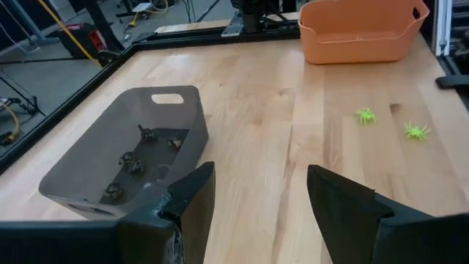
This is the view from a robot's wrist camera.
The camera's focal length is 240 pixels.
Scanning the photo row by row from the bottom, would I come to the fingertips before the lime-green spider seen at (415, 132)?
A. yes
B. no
A

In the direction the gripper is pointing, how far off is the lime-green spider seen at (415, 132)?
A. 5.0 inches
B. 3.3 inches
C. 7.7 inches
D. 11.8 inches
C

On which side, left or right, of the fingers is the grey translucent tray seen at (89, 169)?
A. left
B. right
A

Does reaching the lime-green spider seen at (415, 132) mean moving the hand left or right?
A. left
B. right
B

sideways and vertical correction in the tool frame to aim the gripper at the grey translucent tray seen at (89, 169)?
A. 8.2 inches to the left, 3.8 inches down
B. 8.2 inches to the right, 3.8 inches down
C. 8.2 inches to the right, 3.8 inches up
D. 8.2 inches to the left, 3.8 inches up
A

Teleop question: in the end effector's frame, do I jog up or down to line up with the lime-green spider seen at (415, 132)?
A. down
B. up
A

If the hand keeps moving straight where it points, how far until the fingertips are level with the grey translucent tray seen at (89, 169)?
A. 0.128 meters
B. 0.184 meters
B

